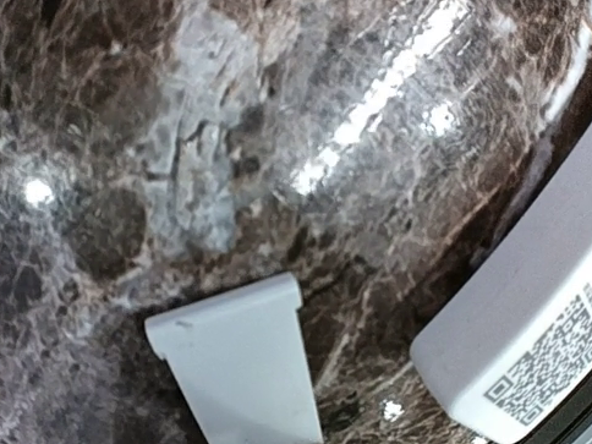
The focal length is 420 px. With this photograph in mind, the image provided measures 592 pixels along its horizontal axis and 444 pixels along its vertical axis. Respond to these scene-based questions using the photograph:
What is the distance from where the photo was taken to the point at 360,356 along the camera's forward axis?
0.08 m

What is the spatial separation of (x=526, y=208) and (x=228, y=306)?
6.3 cm

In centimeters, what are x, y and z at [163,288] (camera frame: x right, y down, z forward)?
(-2.2, 1.1, 6.8)

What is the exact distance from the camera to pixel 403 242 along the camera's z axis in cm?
7.5

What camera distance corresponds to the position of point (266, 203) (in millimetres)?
67

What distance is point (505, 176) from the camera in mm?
75

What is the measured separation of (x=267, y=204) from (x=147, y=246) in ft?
0.07

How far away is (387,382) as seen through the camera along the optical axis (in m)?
0.09

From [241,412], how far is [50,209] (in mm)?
52

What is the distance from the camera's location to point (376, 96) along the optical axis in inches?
2.52

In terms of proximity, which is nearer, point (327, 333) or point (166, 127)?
point (166, 127)

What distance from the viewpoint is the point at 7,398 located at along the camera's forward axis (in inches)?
2.71

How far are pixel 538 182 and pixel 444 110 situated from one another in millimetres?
29

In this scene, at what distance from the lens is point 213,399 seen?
0.240ft

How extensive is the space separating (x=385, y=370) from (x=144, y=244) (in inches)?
2.26

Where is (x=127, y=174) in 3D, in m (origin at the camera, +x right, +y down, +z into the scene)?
(-0.025, -0.007, 0.060)

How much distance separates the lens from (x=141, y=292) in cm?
6.7

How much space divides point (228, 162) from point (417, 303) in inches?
1.86

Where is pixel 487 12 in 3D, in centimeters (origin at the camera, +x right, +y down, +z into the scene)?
(3.4, -3.7, 6.2)
